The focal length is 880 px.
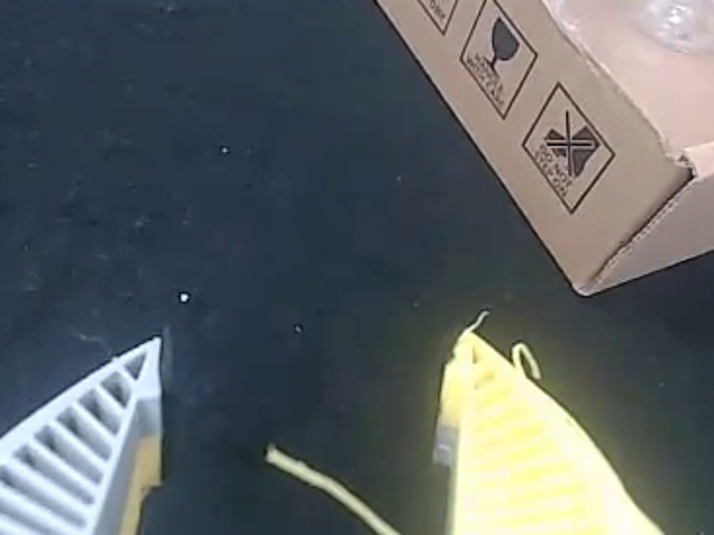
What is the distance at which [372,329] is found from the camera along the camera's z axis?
0.693ft

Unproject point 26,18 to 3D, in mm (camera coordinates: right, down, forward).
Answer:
(-94, -71, 244)

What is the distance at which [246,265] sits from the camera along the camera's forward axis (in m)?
0.213

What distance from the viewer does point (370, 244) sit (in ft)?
0.738

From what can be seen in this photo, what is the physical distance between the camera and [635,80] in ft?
0.892

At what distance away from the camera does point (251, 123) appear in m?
0.239

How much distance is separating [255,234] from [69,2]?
97 mm

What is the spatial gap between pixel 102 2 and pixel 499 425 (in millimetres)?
194

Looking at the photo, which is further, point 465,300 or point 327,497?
point 465,300

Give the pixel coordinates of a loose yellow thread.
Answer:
(353,508)

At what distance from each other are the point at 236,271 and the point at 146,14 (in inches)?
3.66

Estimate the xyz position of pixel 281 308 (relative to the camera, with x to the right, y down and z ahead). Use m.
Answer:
(-0.018, 0.010, 0.209)

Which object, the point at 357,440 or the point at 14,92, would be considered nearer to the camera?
the point at 357,440

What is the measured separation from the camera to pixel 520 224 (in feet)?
0.778

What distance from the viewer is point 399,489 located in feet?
0.623

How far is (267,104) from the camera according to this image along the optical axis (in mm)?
245

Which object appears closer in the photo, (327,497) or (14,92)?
(327,497)

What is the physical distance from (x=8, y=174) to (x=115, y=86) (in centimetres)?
4.1
